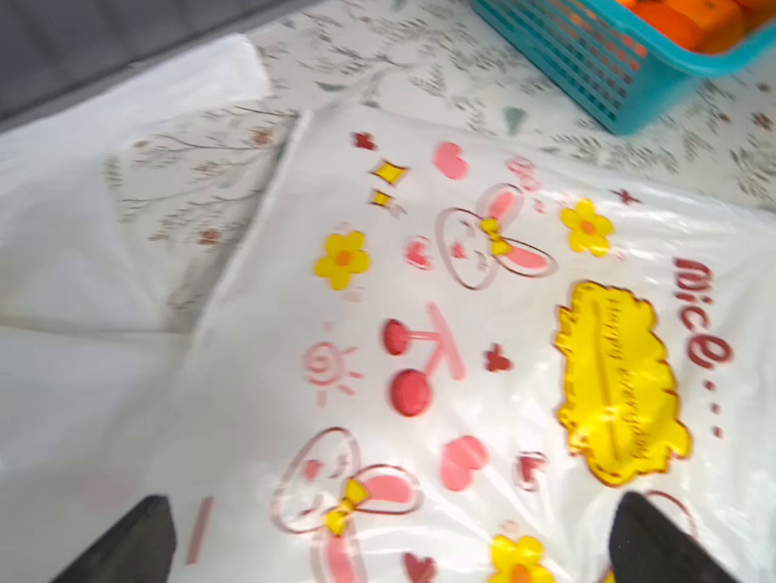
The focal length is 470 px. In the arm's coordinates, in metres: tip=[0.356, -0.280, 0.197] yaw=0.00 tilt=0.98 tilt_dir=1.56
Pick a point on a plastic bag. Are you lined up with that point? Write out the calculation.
Plastic bag: pixel (493, 335)
Spot straight below the gripper: (386, 527)
Gap right in the image ≈ 0.063 m
Gap up in the image ≈ 0.091 m
Image right, in the arm's axes = (cos(yaw), sin(yaw)) = (cos(0.00), sin(0.00)) = (1.000, 0.000)
Image up, in the arm's axes = (-sin(yaw), cos(yaw)) = (0.000, 1.000)
Move = gap right · image right + gap up · image up = 0.063 · (1.000, 0.000) + 0.091 · (0.000, 1.000) = (0.063, 0.091) m
Target = tip + move = (0.356, -0.280) + (0.063, 0.091) = (0.419, -0.189) m
Length of the move = √(0.063² + 0.091²) = 0.111 m
Lined up (within 0.02 m)? 0.111 ≥ 0.02, so no
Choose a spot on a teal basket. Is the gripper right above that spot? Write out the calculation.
Teal basket: pixel (618, 67)
Spot straight below the gripper: (386, 527)
Gap right in the image ≈ 0.164 m
Gap up in the image ≈ 0.262 m
Image right, in the arm's axes = (cos(yaw), sin(yaw)) = (cos(0.00), sin(0.00)) = (1.000, 0.000)
Image up, in the arm's axes = (-sin(yaw), cos(yaw)) = (0.000, 1.000)
Move = gap right · image right + gap up · image up = 0.164 · (1.000, 0.000) + 0.262 · (0.000, 1.000) = (0.164, 0.262) m
Target = tip + move = (0.356, -0.280) + (0.164, 0.262) = (0.520, -0.018) m
Length of the move = √(0.164² + 0.262²) = 0.309 m
Lined up (within 0.02 m)? 0.309 ≥ 0.02, so no
